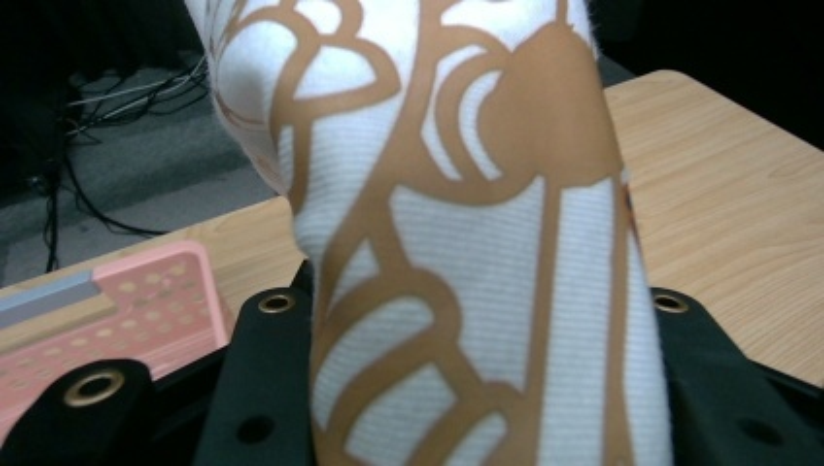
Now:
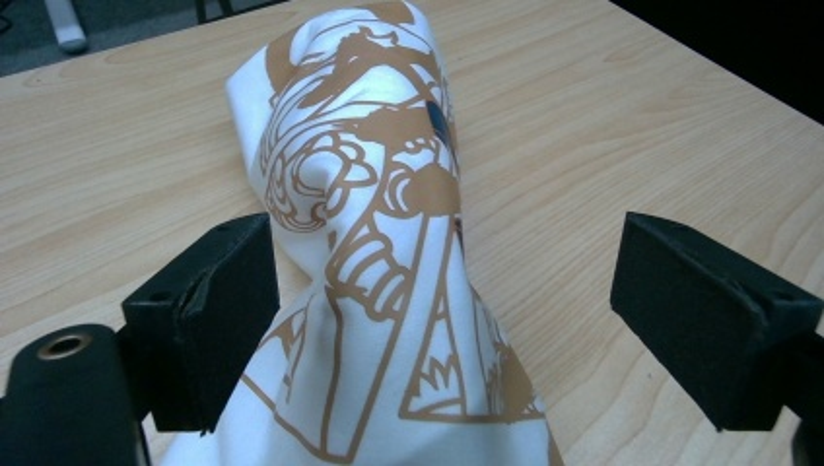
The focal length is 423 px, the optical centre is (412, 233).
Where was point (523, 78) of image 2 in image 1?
[701, 190]
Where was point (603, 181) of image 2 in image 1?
[778, 279]
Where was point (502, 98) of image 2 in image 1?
[686, 206]
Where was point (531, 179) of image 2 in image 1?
[718, 273]
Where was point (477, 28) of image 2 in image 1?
[657, 145]
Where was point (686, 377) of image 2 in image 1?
on the gripper
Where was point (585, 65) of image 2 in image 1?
[752, 179]
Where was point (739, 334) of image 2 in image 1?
on the gripper
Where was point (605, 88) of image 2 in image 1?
[772, 201]
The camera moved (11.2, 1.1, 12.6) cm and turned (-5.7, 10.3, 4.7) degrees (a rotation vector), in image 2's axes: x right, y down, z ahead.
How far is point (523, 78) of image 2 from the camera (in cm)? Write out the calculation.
In image 1: (701, 190)
Lens distortion: small
With the camera's turn undone = (701, 190) rotated by (5.7, -10.3, -4.7) degrees = (599, 134)
Disparity in x = 599 - 523 = 76 px
Pixels from centre = 599 - 412 = 187 px
Depth = (focal length × move right - pixels from centre × move ahead) / disparity = (423 × 11.2 - 187 × 12.6) / 76 = (4737.6 - 2356.2) / 76 = 2381.4 / 76 = 31.3 cm
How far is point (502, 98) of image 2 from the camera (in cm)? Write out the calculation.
In image 1: (686, 206)
Lens distortion: small
With the camera's turn undone = (686, 206) rotated by (5.7, -10.3, -4.7) degrees = (587, 150)
Disparity in x = 587 - 502 = 85 px
Pixels from centre = 587 - 412 = 175 px
Depth = (focal length × move right - pixels from centre × move ahead) / disparity = (423 × 11.2 - 175 × 12.6) / 85 = (4737.6 - 2205) / 85 = 2532.6 / 85 = 29.8 cm
